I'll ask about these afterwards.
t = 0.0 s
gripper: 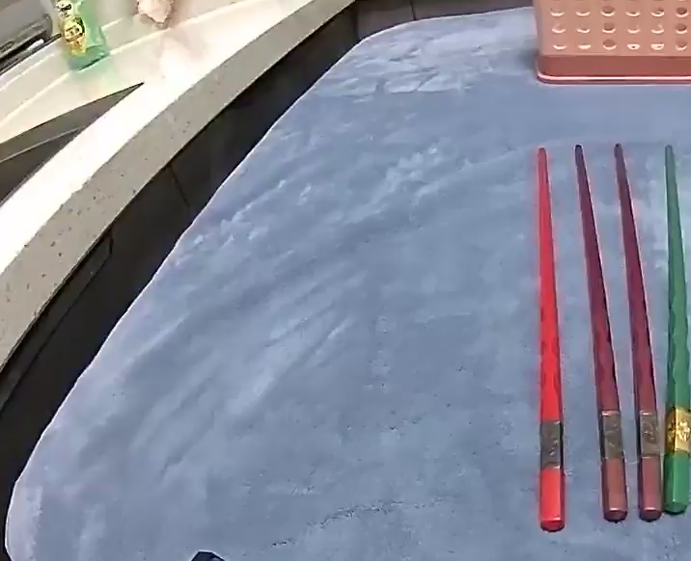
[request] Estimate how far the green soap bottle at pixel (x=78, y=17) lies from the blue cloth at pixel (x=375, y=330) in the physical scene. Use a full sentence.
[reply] In the real scene, the blue cloth at pixel (x=375, y=330) and the green soap bottle at pixel (x=78, y=17) are separated by 977 millimetres, point to point.
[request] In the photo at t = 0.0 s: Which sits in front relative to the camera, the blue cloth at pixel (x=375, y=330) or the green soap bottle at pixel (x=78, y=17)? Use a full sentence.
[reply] Between the blue cloth at pixel (x=375, y=330) and the green soap bottle at pixel (x=78, y=17), the one that comes first in depth is the blue cloth.
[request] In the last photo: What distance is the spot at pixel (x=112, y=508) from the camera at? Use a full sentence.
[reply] The estimated depth of the spot at pixel (x=112, y=508) from the camera is 229 millimetres.
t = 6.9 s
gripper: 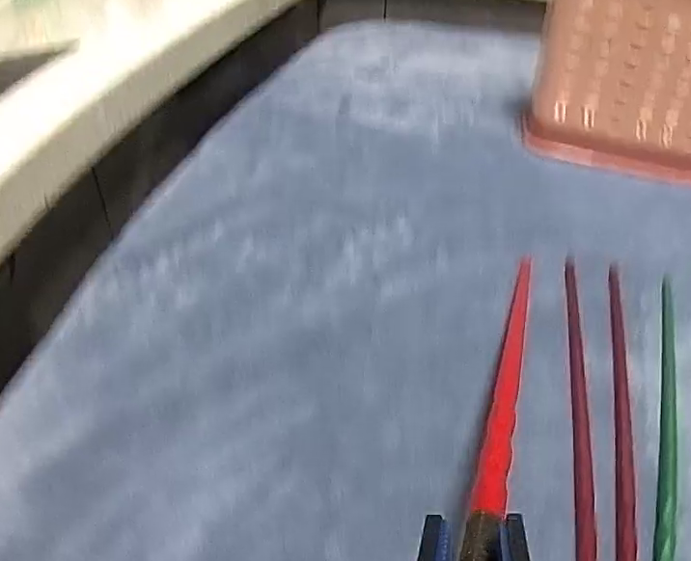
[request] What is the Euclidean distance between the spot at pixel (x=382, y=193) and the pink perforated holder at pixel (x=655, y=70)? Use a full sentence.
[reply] Taking depth into account, the spot at pixel (x=382, y=193) and the pink perforated holder at pixel (x=655, y=70) are 196 millimetres apart.
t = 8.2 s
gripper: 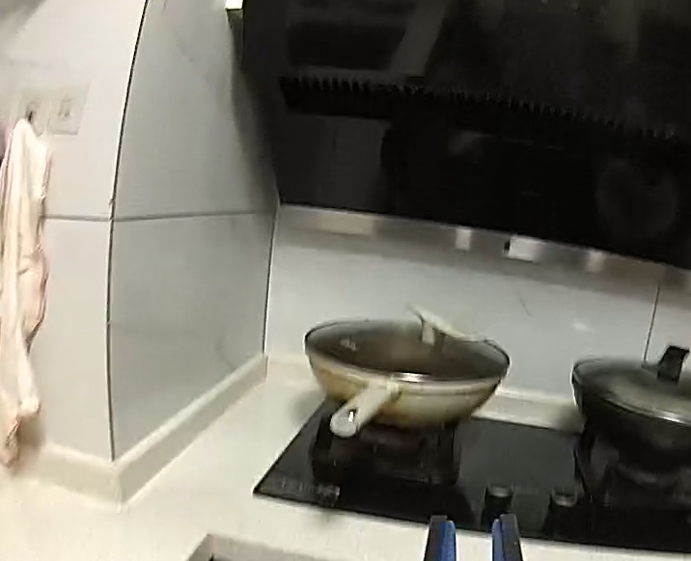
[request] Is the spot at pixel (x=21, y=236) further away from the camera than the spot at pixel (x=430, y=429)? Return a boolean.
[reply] false
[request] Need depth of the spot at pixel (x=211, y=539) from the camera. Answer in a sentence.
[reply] The camera's distance to the spot at pixel (x=211, y=539) comes out to 668 millimetres.
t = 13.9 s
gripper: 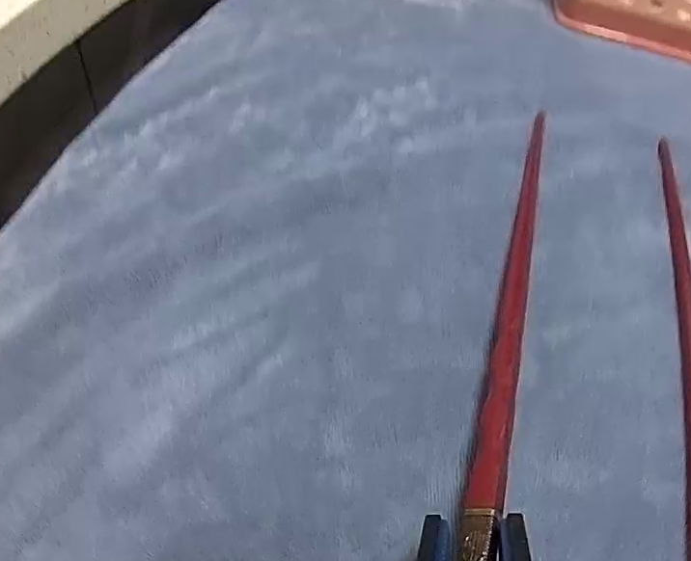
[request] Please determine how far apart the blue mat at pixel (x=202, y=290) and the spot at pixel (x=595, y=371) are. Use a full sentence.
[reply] Between the blue mat at pixel (x=202, y=290) and the spot at pixel (x=595, y=371), the distance is 131 millimetres.
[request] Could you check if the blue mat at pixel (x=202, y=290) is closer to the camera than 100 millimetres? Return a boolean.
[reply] false
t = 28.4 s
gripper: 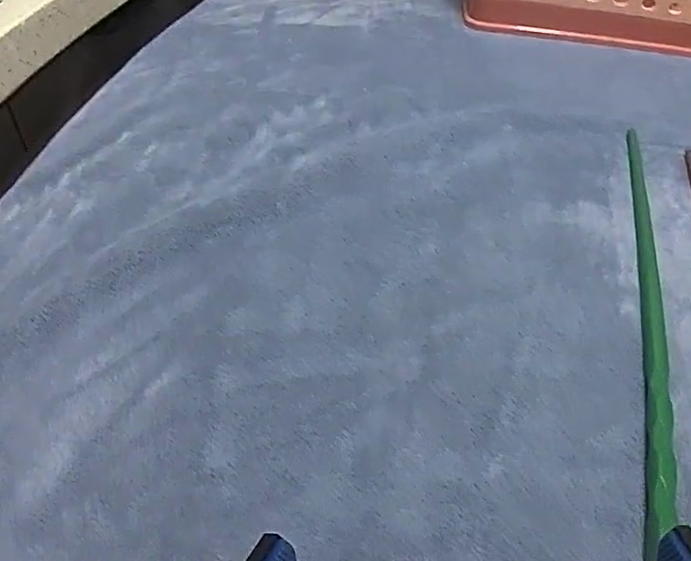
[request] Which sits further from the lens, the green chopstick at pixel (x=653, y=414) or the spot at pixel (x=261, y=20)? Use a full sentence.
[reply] Between the spot at pixel (x=261, y=20) and the green chopstick at pixel (x=653, y=414), the object deeper in the scene is the spot at pixel (x=261, y=20).
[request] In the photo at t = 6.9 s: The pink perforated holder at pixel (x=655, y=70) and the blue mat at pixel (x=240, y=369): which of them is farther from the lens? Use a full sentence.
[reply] Of the pink perforated holder at pixel (x=655, y=70) and the blue mat at pixel (x=240, y=369), the more distant from the viewpoint is the pink perforated holder.
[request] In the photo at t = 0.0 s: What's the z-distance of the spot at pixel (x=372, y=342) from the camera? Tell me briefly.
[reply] The spot at pixel (x=372, y=342) sits 255 millimetres from the camera.
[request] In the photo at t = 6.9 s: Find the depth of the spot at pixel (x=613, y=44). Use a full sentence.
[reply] Measured from the camera, the spot at pixel (x=613, y=44) is 329 millimetres away.
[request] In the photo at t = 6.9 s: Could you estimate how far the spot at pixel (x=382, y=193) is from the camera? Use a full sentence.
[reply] In camera coordinates, the spot at pixel (x=382, y=193) has a depth of 353 millimetres.
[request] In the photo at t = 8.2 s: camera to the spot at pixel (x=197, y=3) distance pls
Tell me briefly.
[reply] The spot at pixel (x=197, y=3) sits 736 millimetres from the camera.
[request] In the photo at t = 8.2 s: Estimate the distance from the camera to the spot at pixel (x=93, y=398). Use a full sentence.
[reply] By my estimate, the spot at pixel (x=93, y=398) is 696 millimetres from the camera.
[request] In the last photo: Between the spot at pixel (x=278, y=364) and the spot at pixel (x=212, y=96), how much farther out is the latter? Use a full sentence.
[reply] The camera's distance to the spot at pixel (x=212, y=96) is greater than its distance to the spot at pixel (x=278, y=364) by 132 millimetres.
